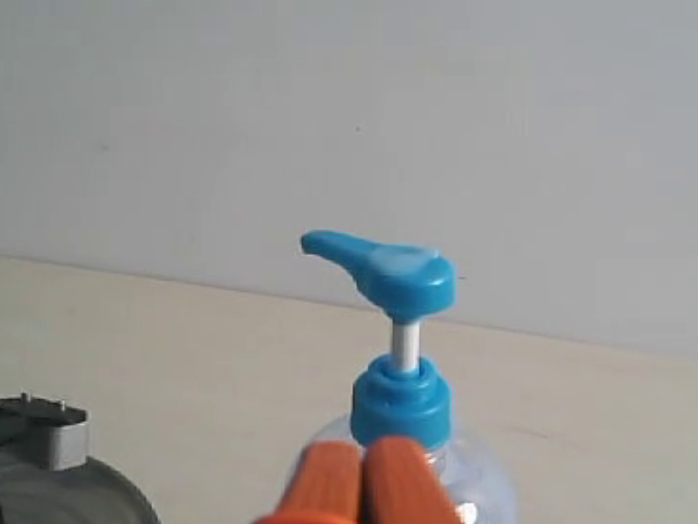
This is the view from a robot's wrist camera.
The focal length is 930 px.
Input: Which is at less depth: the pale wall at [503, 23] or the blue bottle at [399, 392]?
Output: That would be the blue bottle.
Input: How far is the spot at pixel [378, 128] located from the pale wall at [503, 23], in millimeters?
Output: The distance is about 128 mm.
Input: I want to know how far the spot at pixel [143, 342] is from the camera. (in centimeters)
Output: 77.9 cm from the camera.
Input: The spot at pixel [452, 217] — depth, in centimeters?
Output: Estimated at 75.3 cm.
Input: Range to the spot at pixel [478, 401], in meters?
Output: Around 0.697 m.
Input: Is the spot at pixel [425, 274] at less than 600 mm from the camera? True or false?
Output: True.
